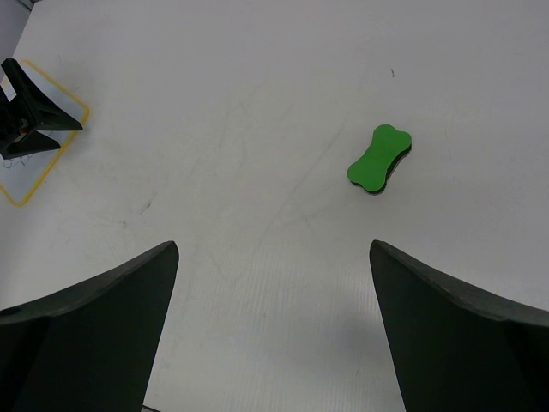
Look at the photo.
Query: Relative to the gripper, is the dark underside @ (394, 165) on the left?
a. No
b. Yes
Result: a.
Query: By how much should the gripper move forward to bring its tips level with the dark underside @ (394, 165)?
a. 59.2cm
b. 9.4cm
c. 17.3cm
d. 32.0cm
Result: c.
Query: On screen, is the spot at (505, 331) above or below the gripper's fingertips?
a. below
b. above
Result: a.
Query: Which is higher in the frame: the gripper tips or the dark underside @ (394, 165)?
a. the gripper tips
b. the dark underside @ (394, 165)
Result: b.
